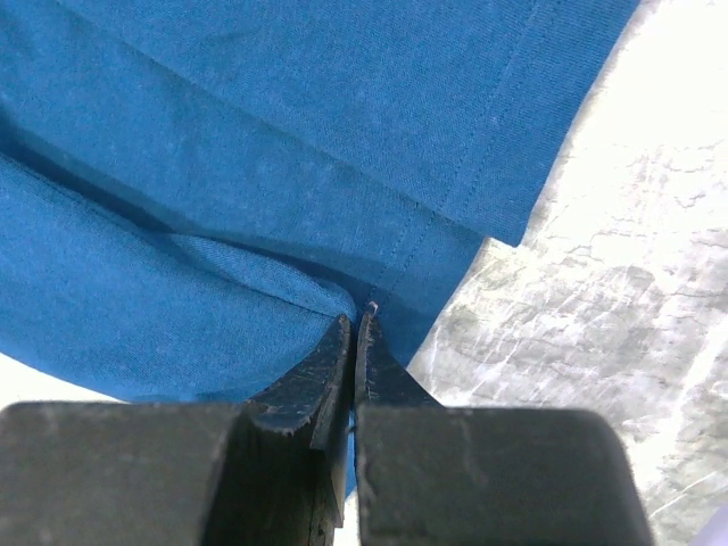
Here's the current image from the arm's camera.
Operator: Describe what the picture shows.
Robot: Seen from just behind a dark gripper, a folded piece of blue fabric with lines of stitching lies on a white and grey mottled surface, with the gripper's tips at one of the fabric's edges.
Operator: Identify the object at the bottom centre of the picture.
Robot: It is a dark gripper with two tapered fingers.
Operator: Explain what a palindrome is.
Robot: A palindrome is a word or phrase that reads the same forwards and backwards, such as "level".
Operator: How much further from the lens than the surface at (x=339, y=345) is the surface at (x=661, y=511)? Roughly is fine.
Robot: 6 cm.
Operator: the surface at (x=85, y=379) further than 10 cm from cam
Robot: Yes.
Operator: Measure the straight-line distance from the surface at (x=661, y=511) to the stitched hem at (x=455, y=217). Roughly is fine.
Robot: 14 cm.
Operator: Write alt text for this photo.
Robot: A dark two-fingered gripper reaches the edge of a folded blue cloth on a pale, marbled surface.
